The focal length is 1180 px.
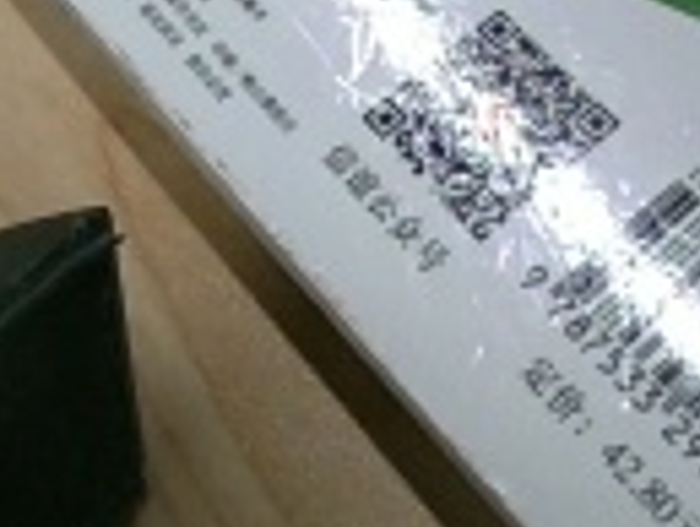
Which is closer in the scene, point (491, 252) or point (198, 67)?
point (491, 252)

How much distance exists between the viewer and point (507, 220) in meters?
0.081

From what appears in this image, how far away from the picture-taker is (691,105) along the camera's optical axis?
0.080 metres

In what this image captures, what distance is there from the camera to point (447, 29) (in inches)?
3.43

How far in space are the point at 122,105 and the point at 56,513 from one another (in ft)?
0.154

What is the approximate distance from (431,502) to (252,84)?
0.119ft

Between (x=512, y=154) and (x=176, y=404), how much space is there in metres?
0.039

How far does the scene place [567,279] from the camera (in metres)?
0.079

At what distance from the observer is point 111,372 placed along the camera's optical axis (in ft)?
0.277

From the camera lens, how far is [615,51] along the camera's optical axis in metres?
0.083

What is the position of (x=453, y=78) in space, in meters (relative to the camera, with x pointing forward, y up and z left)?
(0.086, 0.013, -0.008)

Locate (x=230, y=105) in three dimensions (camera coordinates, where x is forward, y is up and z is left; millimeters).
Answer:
(100, 13, 9)

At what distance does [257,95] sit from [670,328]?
36 millimetres

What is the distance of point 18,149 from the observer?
11.6 centimetres

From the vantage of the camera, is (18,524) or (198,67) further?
(198,67)

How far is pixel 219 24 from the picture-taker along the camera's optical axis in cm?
10.4

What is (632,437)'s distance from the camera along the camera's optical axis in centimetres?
7.5

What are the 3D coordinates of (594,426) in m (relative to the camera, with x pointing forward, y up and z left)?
(0.076, -0.011, -0.016)

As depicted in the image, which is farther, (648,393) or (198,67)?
(198,67)
